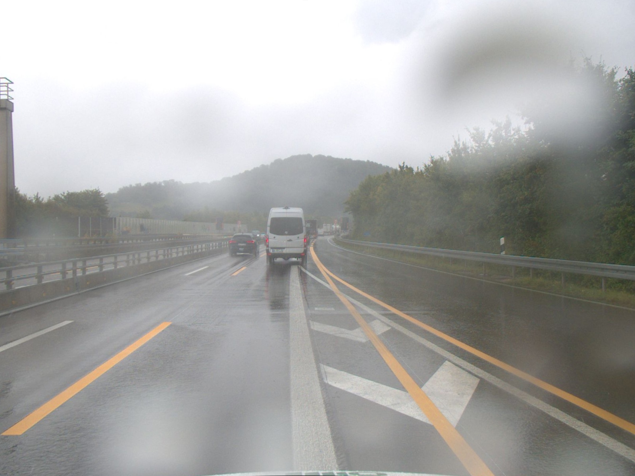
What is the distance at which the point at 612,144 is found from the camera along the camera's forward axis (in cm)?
2200

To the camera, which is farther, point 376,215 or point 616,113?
point 376,215

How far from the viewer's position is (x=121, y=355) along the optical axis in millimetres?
8008

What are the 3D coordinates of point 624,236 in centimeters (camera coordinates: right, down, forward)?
(964, -6, 2033)

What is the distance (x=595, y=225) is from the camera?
2345cm

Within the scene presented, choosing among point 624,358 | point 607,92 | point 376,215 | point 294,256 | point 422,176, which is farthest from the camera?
point 376,215

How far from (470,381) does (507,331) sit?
1635 cm

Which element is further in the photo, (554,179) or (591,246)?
(554,179)

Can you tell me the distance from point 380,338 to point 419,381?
2901 millimetres

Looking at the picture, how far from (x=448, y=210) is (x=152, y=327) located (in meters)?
33.0

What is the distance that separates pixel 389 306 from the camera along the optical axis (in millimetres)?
13465

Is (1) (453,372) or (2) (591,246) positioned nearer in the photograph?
(1) (453,372)

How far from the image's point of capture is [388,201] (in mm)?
63634

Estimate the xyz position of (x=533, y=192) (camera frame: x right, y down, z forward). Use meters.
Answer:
(9.38, -1.91, 28.06)

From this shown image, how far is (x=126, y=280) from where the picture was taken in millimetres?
19712

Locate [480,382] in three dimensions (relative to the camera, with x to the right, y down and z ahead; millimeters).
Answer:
(1698, 1435, 6734)

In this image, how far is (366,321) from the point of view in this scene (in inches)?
444

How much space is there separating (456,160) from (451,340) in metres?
33.0

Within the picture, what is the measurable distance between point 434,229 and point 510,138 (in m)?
10.6

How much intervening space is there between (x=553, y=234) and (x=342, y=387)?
21589 millimetres

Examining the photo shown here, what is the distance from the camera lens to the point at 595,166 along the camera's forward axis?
74.7 feet

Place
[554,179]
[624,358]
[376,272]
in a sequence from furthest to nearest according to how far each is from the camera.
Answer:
[376,272], [554,179], [624,358]

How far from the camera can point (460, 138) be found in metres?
39.4
